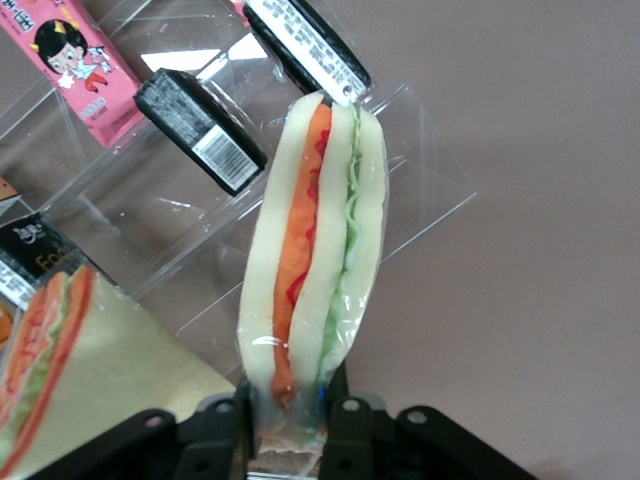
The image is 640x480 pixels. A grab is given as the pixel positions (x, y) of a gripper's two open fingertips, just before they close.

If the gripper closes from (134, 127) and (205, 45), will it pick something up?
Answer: Yes

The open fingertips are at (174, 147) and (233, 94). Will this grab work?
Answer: Yes

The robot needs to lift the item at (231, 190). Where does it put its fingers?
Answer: [[184, 162], [244, 101]]

